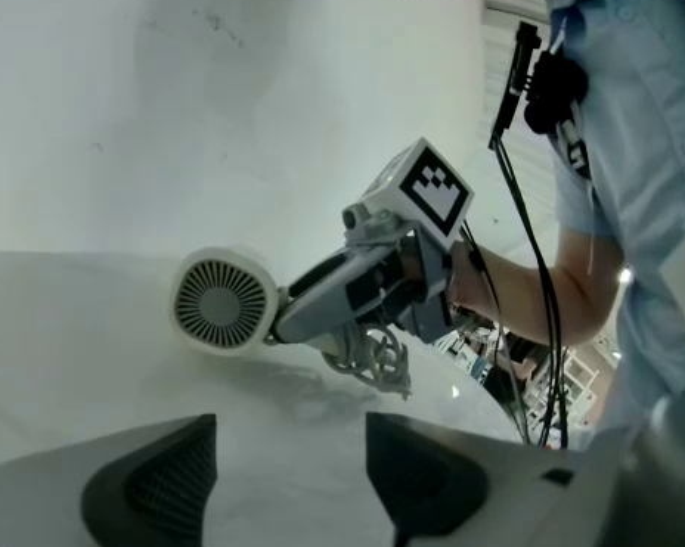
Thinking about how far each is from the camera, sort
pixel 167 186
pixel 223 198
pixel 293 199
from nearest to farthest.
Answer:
pixel 167 186 < pixel 223 198 < pixel 293 199

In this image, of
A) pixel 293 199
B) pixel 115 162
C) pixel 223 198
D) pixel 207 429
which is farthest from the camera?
pixel 293 199

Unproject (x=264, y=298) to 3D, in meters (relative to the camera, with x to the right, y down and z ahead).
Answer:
(-0.051, 0.016, 0.141)

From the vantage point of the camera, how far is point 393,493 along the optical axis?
5.9 centimetres

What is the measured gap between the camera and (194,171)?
0.762 ft

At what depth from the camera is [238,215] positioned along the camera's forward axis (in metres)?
0.325

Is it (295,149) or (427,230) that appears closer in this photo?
(427,230)

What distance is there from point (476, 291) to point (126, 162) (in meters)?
0.374

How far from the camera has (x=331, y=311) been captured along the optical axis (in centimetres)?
15.9

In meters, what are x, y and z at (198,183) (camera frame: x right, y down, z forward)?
(-0.179, -0.123, 0.245)

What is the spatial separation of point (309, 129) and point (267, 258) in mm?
254

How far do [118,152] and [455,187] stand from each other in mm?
311

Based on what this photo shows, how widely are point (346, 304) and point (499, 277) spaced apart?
156 millimetres

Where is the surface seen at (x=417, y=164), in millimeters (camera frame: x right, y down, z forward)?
(56, -81, 160)

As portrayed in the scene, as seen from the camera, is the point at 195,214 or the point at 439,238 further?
the point at 195,214

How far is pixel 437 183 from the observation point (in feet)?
0.542

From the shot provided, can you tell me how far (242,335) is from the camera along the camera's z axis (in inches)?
5.44

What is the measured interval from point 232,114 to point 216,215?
14.1cm

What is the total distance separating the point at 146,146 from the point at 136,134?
0.017 metres

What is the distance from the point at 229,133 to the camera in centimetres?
25.0

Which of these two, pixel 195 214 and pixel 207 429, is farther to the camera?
pixel 195 214

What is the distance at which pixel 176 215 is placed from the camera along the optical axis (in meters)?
0.236

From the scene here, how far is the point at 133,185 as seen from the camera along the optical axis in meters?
0.174
